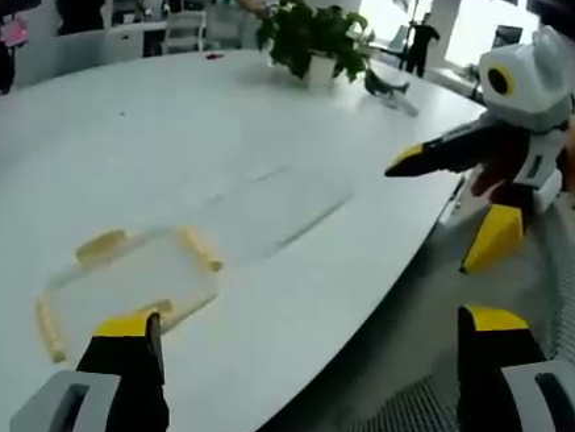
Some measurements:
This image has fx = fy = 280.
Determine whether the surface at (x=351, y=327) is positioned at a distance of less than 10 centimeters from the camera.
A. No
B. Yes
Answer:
A
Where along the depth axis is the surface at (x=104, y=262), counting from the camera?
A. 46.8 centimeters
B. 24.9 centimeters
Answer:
B
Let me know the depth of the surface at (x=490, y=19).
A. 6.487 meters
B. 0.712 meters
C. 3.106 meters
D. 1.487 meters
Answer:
C
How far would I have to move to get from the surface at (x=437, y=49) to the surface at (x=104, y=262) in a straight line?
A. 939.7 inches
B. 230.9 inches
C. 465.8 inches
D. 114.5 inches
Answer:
B
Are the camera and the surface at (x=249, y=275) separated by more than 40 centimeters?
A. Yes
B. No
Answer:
B
